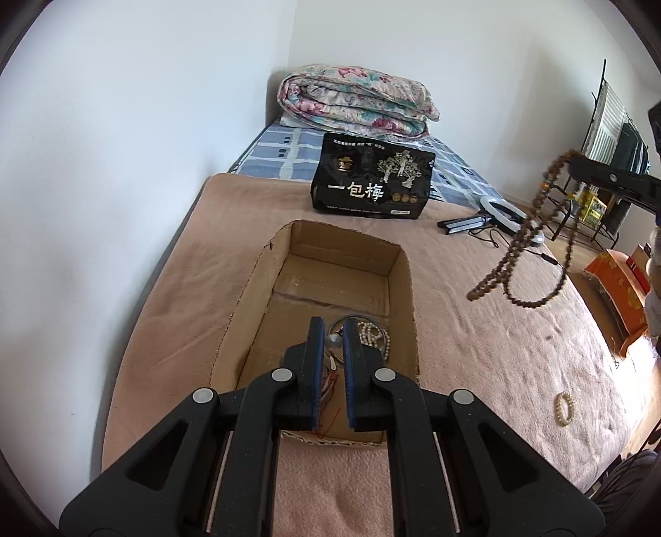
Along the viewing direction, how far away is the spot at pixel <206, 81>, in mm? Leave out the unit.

353

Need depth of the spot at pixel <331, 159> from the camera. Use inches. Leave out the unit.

16.6

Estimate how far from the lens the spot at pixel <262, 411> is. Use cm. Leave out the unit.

6.1

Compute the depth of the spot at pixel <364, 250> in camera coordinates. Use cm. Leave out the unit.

35.3

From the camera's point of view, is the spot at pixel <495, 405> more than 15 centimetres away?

yep

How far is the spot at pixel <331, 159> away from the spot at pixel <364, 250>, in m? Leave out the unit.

0.182

